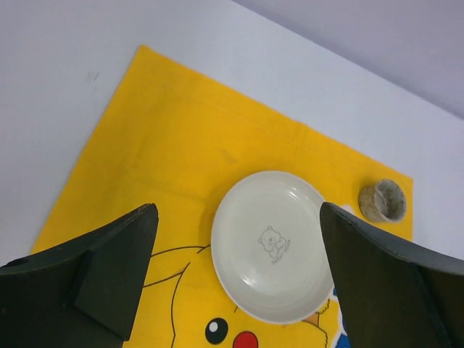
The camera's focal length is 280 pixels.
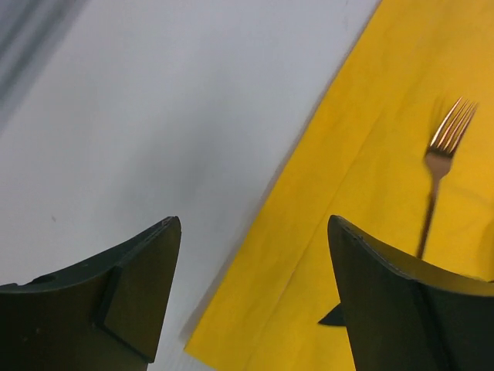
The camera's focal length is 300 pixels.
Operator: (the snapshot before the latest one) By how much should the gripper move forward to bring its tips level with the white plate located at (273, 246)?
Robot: The axial distance from the jaws to the white plate located at (273, 246) is 0.097 m.
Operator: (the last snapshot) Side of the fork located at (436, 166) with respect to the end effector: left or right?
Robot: The fork located at (436, 166) lies to the gripper's right.
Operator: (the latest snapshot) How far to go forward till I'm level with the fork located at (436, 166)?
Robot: The forward offset of the fork located at (436, 166) from the gripper's fingertips along the approach axis is 0.080 m.
